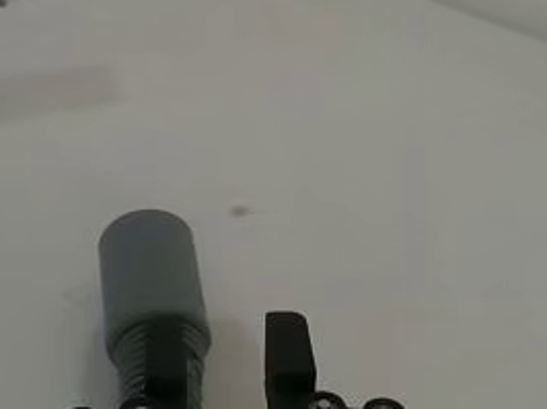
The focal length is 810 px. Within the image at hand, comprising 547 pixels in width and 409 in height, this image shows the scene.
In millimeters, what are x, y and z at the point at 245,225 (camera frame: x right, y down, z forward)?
(-9, 6, 244)

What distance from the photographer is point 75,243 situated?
232 mm

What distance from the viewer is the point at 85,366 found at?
20.6 centimetres

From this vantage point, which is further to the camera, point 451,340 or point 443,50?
point 443,50

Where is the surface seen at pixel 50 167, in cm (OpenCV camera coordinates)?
(-7.1, -1.2, 25.2)

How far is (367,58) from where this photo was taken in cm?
30.7

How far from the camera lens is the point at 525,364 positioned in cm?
22.3

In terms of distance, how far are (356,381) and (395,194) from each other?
0.070m

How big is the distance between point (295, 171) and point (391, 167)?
0.032m

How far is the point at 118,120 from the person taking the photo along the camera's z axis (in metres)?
0.269

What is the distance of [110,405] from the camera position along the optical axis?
19.9cm

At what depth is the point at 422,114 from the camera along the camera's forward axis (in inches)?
11.34

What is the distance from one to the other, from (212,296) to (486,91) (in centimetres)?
13.7

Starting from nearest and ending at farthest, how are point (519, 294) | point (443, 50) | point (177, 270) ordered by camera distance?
point (177, 270)
point (519, 294)
point (443, 50)

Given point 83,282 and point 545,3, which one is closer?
point 83,282

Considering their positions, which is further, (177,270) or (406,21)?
(406,21)

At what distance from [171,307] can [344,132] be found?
117 mm

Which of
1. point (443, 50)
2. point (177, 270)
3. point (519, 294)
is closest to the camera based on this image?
point (177, 270)

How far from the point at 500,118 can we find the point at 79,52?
151 mm

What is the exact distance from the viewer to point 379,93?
11.57 inches

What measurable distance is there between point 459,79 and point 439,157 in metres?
0.045

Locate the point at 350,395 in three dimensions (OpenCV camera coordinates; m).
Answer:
(0.020, 0.050, 0.210)

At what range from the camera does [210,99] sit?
11.09 inches
